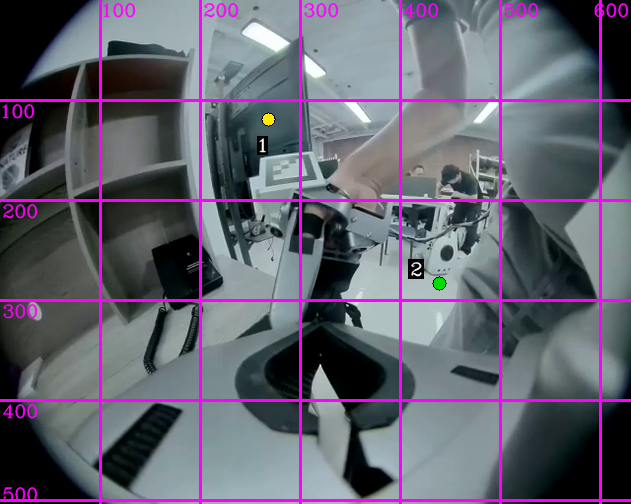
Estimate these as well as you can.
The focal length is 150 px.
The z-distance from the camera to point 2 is 1.30 metres.
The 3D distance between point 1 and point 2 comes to 1.98 metres.
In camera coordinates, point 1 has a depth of 0.59 metres.
